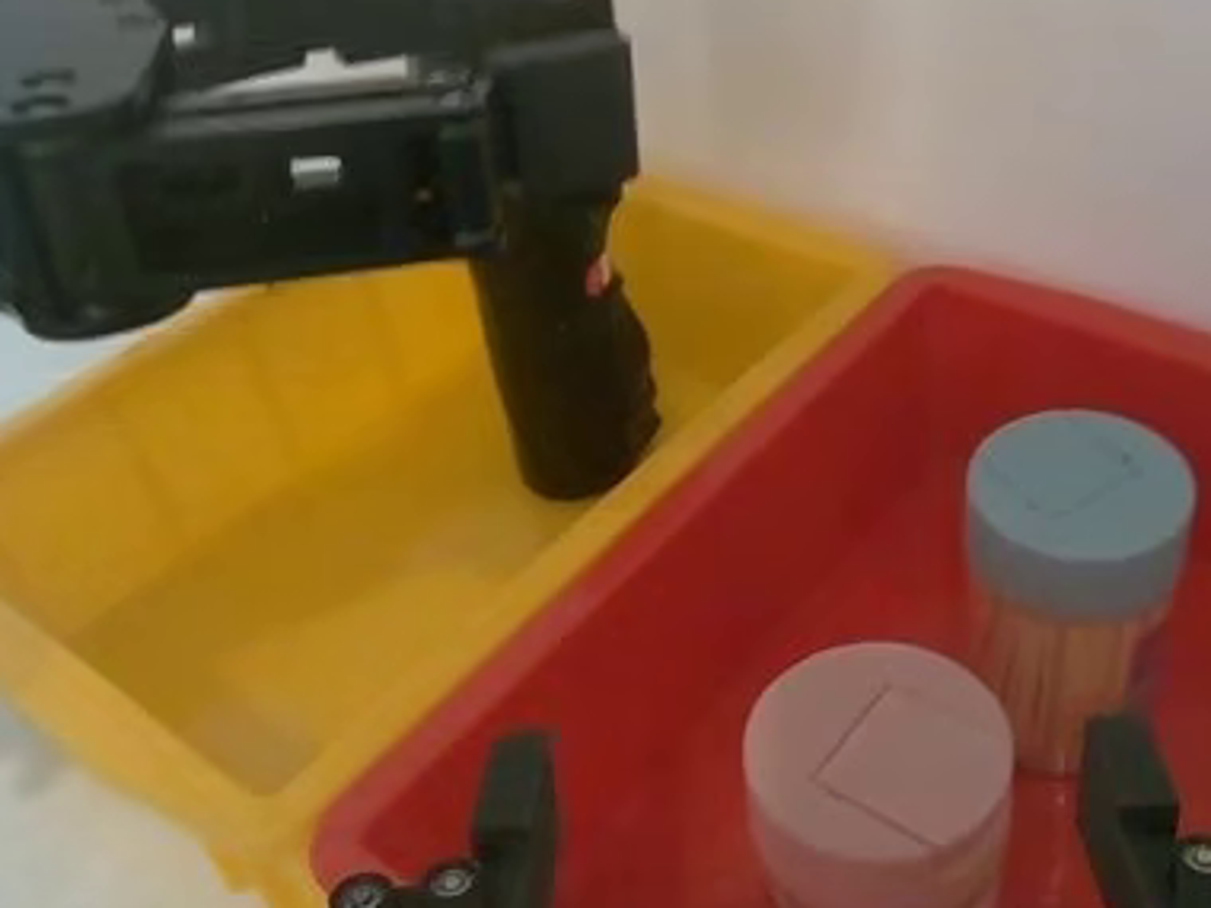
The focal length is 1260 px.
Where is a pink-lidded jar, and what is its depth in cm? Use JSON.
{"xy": [881, 759], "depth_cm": 22.8}
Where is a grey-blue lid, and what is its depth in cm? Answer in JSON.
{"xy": [1078, 508], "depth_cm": 27.3}
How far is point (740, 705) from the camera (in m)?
0.341
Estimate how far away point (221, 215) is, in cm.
21.2
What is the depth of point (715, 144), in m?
0.418
